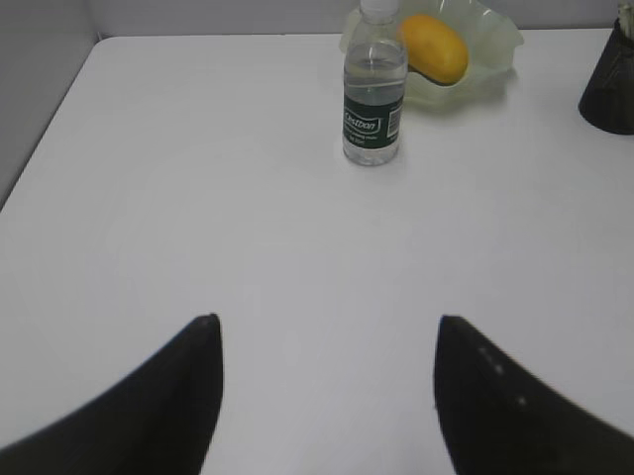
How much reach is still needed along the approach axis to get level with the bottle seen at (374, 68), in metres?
~0.354m

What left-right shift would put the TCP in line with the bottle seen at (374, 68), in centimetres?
4.8cm right

